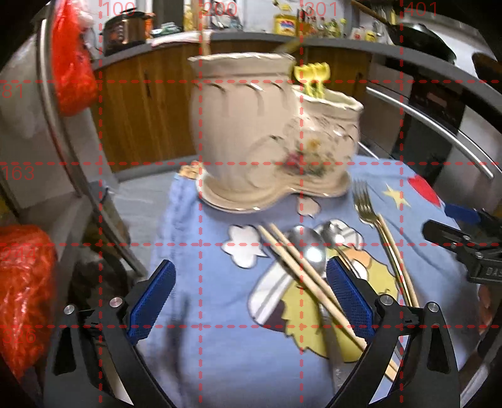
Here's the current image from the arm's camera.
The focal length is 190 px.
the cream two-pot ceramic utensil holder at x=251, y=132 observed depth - 5 inches
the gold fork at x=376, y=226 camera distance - 8 inches
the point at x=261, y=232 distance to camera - 7 inches
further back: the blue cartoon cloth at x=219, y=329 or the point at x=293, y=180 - the point at x=293, y=180
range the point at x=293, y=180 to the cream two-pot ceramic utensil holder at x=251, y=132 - 3 inches
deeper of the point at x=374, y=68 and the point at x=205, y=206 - the point at x=374, y=68
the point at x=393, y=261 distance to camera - 6 inches
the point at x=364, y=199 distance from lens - 9 inches
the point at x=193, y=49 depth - 26 inches
